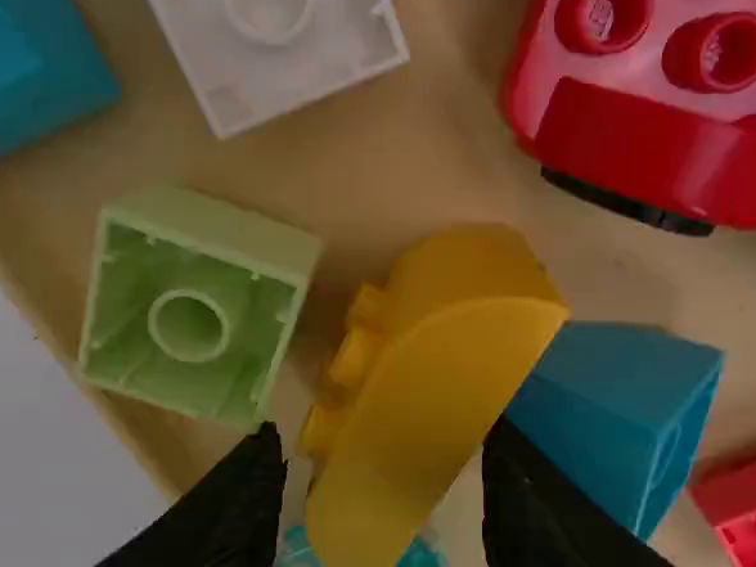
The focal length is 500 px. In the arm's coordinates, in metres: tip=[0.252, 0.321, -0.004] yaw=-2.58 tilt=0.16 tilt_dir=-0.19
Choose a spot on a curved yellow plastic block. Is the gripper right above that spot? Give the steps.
Curved yellow plastic block: pixel (433, 427)
Going straight down, the gripper lands at: (382, 445)
Gap right in the image ≈ 0.010 m
Gap up in the image ≈ 0.015 m
Image right, in the arm's axes = (cos(yaw), sin(yaw)) = (cos(-2.58), sin(-2.58)) = (-0.846, -0.533)
Image up, in the arm's axes = (-sin(yaw), cos(yaw)) = (0.533, -0.846)
Move = gap right × image right + gap up × image up = 0.010 × (-0.846, -0.533) + 0.015 × (0.533, -0.846) = (0.000, -0.018) m
Target = tip + move = (0.252, 0.321) + (0.000, -0.018) = (0.252, 0.303) m
Length of the move = √(0.000² + (-0.018)²) = 0.018 m
Lined up (within 0.02 m)? 0.018 < 0.02, so yes
